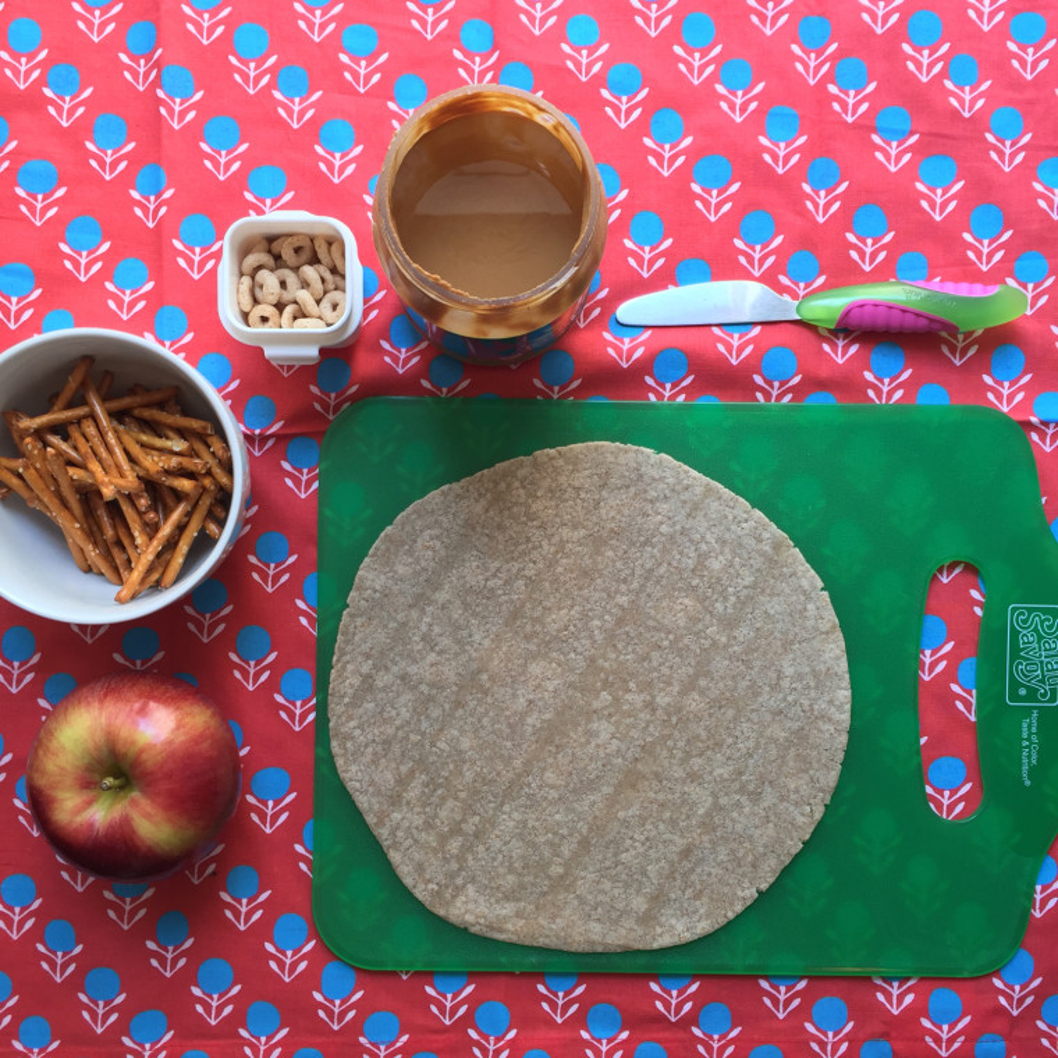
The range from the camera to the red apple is 55.1 cm.
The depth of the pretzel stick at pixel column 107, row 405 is 55.7 cm.
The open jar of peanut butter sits 54.0 cm from the camera.
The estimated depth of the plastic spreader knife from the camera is 59.1 cm.
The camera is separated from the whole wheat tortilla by 58.8 cm.
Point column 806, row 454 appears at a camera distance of 59.5 cm.
